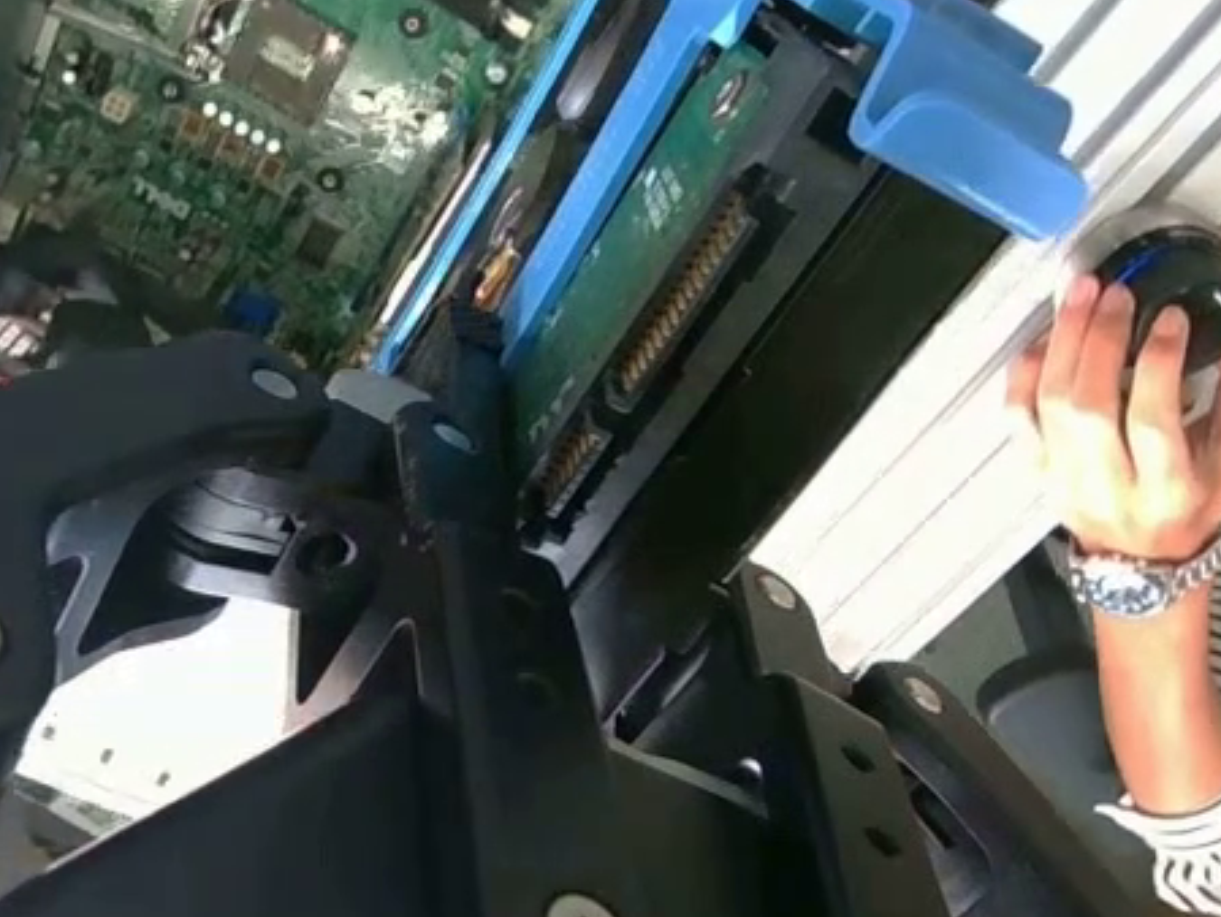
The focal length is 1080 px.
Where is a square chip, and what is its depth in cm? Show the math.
Pixel: (288, 55)
Opposite edges: (243, 30), (334, 83)
Size in pixels = √((334 - 243)² + (83 - 30)²) = 105 px
Real size ≈ 4.1 cm
Depth = focal length × real size / size in pixels = 1080 × 4.1 / 105 = 42.2 cm
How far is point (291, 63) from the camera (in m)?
0.440
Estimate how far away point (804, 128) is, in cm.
10.0
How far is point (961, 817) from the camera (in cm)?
10.5
